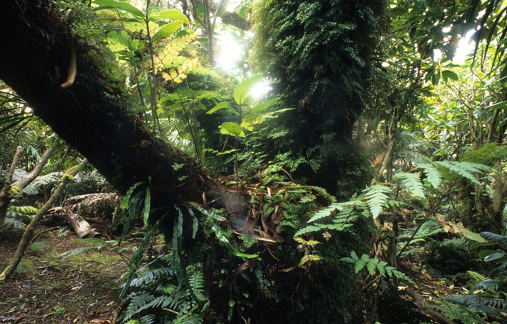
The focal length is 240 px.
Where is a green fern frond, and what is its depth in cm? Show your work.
Location: (461, 170)
Opposite edges: (439, 170), (490, 171)
Apparent span = √((490 - 439)² + (171 - 170)²) = 51 px
True span ≈ 26.0 cm
Distance = focal length × true span / apparent span = 240 × 26.0 / 51 = 122.4 cm
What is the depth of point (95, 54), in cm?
164.3
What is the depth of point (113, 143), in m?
1.657
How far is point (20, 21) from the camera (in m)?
1.329
